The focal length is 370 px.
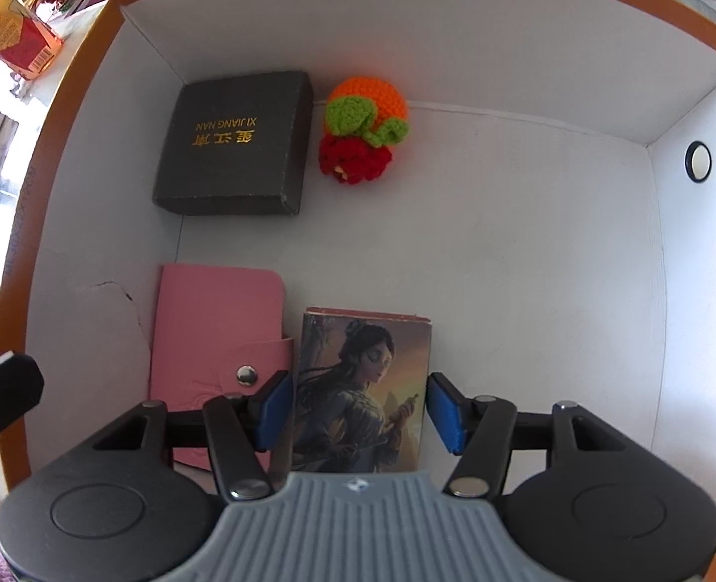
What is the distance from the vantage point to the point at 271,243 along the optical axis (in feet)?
0.593

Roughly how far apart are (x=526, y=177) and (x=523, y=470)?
152mm

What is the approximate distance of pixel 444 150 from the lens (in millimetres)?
186

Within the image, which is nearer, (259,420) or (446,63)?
(259,420)

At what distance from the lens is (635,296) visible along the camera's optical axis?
0.163 metres

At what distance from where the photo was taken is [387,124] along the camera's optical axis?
158 mm

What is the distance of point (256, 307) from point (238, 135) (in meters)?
0.083

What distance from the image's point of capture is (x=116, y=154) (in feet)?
0.429

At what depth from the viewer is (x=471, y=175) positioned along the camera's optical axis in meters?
0.183

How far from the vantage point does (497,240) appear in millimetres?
176

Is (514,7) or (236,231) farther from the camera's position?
(236,231)

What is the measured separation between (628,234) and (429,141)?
4.95 inches

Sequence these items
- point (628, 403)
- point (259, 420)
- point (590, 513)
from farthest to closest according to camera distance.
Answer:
1. point (628, 403)
2. point (259, 420)
3. point (590, 513)

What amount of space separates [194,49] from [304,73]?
0.061 metres

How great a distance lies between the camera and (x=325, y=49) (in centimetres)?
15.6

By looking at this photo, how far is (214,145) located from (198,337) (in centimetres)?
9.3

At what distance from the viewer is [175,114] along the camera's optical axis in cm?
16.6

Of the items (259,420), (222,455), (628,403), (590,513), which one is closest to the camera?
(590,513)

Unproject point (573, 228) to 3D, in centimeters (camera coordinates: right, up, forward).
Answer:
(11.5, 3.4, 17.3)

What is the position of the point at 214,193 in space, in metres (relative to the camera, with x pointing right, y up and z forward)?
(-0.066, 0.045, 0.157)

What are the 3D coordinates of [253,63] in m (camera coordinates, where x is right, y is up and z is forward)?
(-0.056, 0.120, 0.163)

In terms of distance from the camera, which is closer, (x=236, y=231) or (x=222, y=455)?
(x=222, y=455)

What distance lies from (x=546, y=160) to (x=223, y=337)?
0.194m
